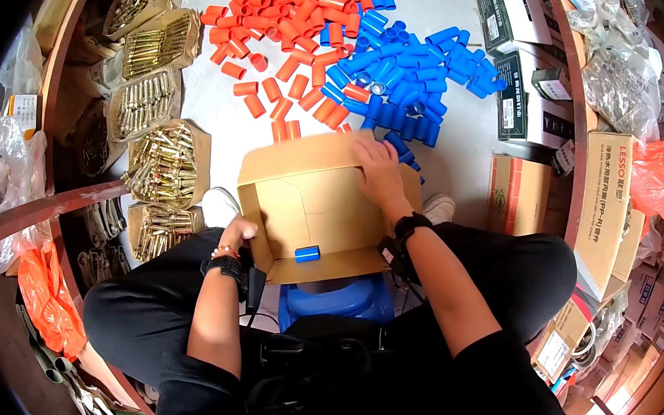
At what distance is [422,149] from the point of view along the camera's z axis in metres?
0.52

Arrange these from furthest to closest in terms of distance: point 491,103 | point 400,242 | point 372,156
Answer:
1. point 491,103
2. point 372,156
3. point 400,242

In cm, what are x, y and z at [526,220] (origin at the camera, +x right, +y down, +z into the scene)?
(47.7, 2.6, 47.0)

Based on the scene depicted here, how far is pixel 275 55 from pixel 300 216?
1.223 ft

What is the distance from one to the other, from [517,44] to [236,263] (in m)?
0.74

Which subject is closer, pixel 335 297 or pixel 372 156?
pixel 372 156

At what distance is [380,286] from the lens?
0.49 metres

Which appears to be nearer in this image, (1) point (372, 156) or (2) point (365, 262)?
(1) point (372, 156)

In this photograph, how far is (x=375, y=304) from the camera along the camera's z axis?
457 millimetres

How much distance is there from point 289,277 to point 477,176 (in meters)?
0.53

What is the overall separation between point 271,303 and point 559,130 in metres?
0.91

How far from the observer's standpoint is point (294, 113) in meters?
0.50

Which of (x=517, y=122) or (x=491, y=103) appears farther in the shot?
(x=491, y=103)

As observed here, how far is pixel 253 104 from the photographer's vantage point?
47.8 centimetres

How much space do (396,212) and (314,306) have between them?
0.24 metres

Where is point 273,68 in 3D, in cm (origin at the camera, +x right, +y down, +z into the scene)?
(-13.1, -30.6, 47.4)

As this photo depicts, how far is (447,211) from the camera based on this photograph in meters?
0.54

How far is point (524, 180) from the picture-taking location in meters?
0.46

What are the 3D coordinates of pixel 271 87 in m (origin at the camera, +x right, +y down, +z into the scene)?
(-0.132, -0.256, 0.474)

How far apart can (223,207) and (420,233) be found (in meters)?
0.39

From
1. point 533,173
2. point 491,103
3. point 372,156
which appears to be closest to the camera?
point 372,156

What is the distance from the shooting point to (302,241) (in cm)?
55.8

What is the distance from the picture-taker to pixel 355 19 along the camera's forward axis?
16.39 inches
